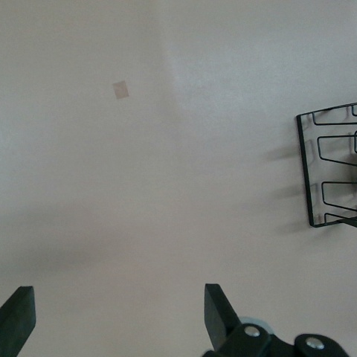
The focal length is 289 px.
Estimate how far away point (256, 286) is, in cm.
59.0
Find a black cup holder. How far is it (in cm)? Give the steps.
Position in the image: (337, 168)
Edge pixels: (335, 106), (335, 224)
Span in pixels = 224 - 106 = 118 px
Physical span ≈ 23.1 cm
Depth = focal length × physical span / span in pixels = 289 × 23.1 / 118 = 56.6 cm
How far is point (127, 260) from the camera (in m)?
0.575
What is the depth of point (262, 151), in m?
0.555
